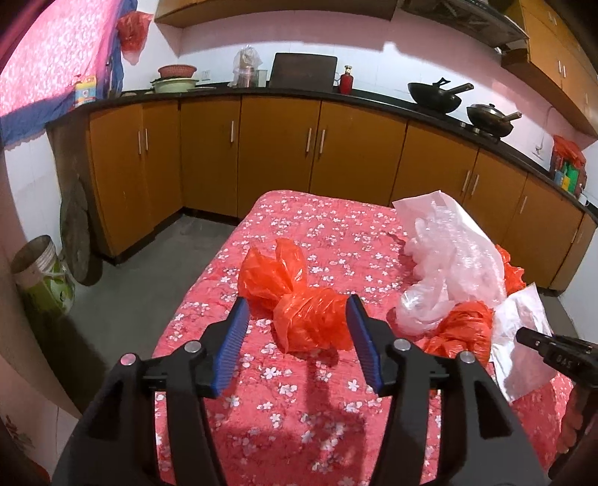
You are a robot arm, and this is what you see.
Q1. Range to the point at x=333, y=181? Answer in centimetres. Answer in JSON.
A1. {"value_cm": 102.7}

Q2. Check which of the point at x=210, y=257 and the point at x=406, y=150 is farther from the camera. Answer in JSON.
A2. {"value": "point at x=210, y=257"}

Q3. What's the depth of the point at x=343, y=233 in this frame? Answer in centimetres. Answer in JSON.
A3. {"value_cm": 36.2}

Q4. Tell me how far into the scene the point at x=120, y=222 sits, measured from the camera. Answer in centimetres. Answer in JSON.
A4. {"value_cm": 84.8}

